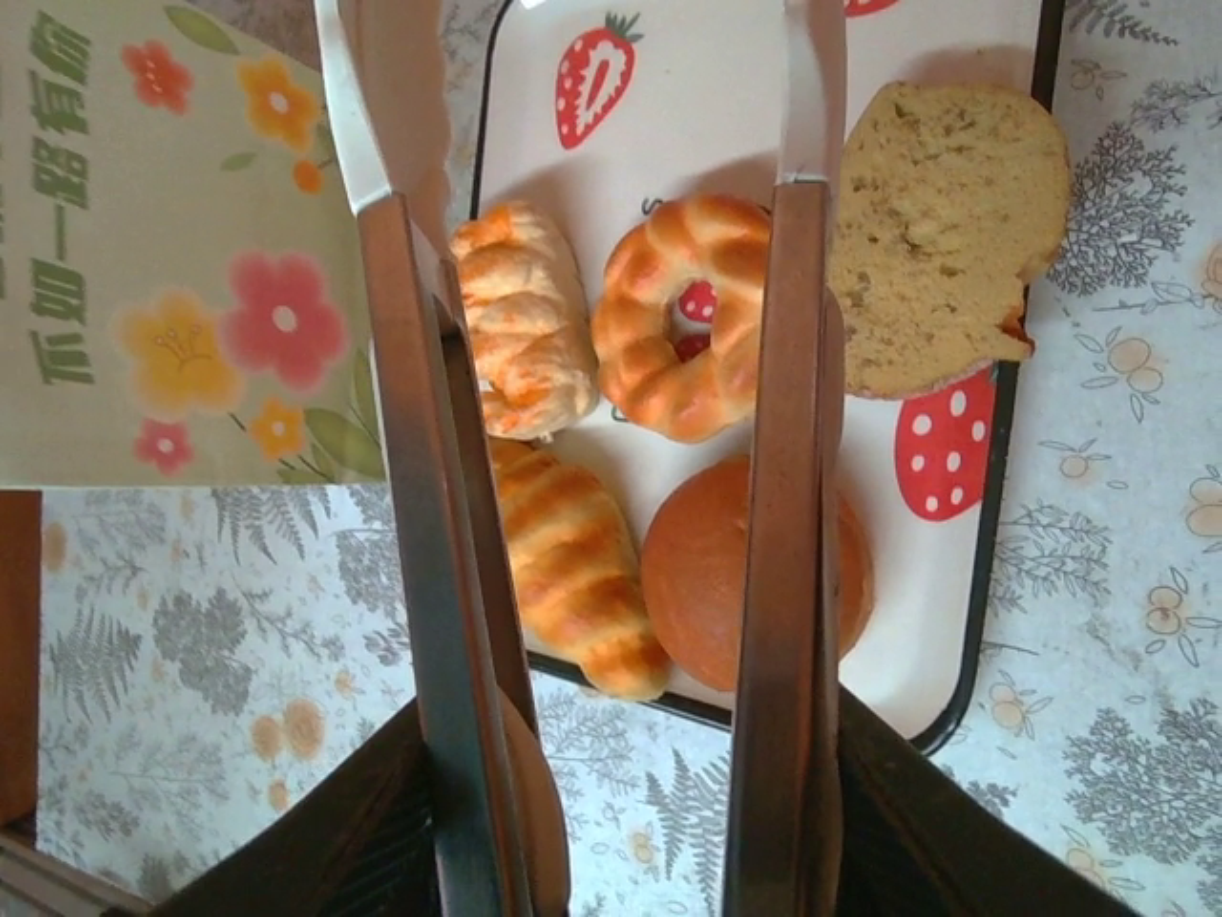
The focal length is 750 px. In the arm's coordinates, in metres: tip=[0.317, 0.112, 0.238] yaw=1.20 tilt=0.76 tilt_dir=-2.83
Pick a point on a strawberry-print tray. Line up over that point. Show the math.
Strawberry-print tray: pixel (625, 106)
Where the gripper would land: (629, 714)
Gap right in the image ≈ -0.123 m
Gap up in the image ≈ 0.232 m
Image right, in the arm's axes = (cos(yaw), sin(yaw)) = (cos(1.20), sin(1.20)) = (0.362, 0.932)
Image up, in the arm's axes = (-sin(yaw), cos(yaw)) = (-0.932, 0.362)
Move = gap right * image right + gap up * image up = -0.123 * (0.362, 0.932) + 0.232 * (-0.932, 0.362) = (-0.261, -0.031) m
Goal = tip + move = (0.317, 0.112) + (-0.261, -0.031) = (0.056, 0.081) m
Length of the move = sqrt((-0.261)^2 + (-0.031)^2) = 0.263 m
Lined up to begin with (within 0.02 m)? 0.263 >= 0.02, so no
